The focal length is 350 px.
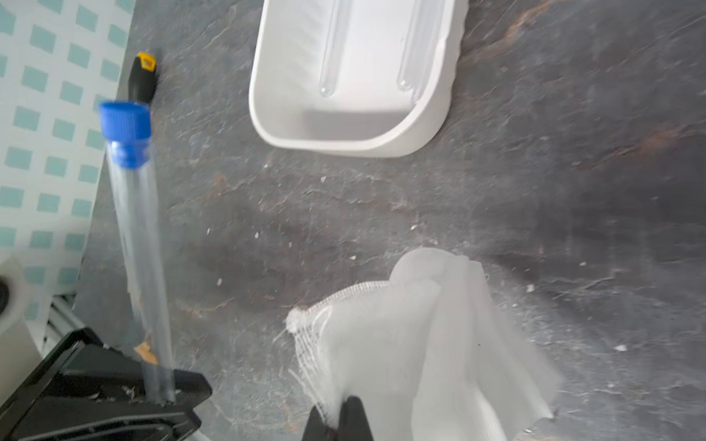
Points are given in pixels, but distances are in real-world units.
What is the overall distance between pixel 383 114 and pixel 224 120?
21.3 cm

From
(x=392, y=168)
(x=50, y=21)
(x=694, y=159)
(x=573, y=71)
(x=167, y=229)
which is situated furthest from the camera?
(x=50, y=21)

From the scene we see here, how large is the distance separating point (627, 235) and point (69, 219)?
773 millimetres

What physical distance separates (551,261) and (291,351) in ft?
0.736

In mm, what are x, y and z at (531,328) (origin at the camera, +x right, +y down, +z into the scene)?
(114, 65, 229)

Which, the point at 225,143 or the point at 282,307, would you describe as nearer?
the point at 282,307

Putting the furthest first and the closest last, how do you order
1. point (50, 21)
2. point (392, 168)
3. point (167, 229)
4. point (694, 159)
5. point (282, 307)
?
point (50, 21)
point (167, 229)
point (282, 307)
point (392, 168)
point (694, 159)

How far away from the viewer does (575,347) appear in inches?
8.54

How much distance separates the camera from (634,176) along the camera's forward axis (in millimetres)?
215

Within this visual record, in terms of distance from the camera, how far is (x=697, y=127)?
0.205 meters

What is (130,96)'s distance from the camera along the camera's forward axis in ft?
1.572

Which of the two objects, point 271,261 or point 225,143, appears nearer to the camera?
point 271,261

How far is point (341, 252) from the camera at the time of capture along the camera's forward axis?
306 millimetres

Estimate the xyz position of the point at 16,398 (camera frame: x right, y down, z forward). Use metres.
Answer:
(-0.177, 0.088, 0.168)

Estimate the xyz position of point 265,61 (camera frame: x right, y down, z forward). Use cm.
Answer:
(-7.6, -12.6, 29.7)

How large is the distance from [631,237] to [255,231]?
11.98 inches

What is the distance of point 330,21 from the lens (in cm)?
33.5

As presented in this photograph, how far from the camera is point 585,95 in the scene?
9.17 inches

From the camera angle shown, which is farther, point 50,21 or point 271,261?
point 50,21

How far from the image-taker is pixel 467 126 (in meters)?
0.266

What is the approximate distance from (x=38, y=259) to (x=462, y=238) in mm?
699

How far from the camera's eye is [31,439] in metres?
0.150

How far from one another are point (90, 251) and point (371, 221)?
513mm
